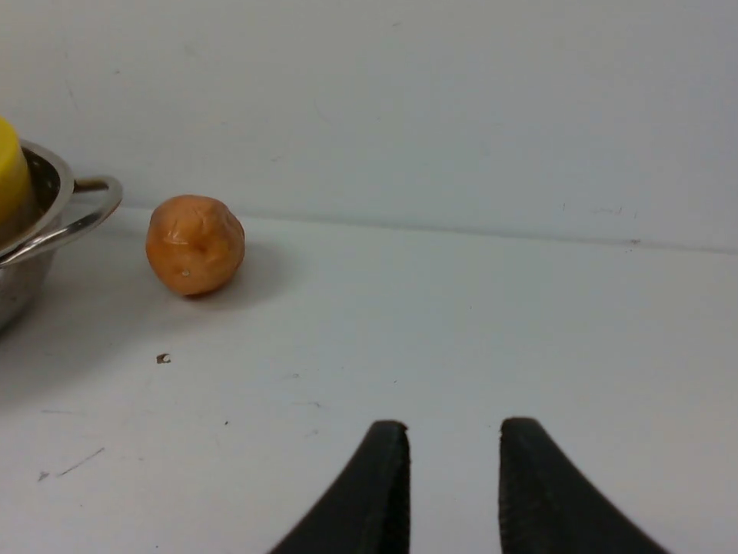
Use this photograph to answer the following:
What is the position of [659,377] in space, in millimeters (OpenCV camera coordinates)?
(181, 63, 423)

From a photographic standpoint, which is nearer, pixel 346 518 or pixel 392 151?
pixel 346 518

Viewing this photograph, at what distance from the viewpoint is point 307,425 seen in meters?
0.375

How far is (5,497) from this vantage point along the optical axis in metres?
0.330

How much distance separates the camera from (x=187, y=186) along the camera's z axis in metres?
0.602

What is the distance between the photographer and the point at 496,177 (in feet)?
1.872

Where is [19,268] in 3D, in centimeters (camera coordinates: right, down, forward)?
(-18.8, -0.4, 39.9)

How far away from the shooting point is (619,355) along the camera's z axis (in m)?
0.440

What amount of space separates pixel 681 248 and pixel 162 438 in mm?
443

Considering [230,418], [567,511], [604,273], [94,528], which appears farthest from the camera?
[604,273]

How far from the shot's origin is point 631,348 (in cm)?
44.8

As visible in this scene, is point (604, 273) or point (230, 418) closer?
point (230, 418)

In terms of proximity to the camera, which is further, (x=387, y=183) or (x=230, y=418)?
(x=387, y=183)

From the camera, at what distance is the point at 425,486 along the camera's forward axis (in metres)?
0.339

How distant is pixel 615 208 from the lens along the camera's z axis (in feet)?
1.878

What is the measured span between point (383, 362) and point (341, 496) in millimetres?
335

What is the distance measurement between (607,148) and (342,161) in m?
0.215

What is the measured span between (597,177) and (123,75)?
382 millimetres

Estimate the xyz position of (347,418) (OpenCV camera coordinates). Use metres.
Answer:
(-0.011, 0.077, 0.380)

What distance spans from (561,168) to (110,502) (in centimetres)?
40.7

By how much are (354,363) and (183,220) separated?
14.2cm

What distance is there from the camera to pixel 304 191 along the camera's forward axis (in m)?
0.594

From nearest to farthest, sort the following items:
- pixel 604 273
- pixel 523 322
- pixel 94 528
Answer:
pixel 94 528
pixel 523 322
pixel 604 273
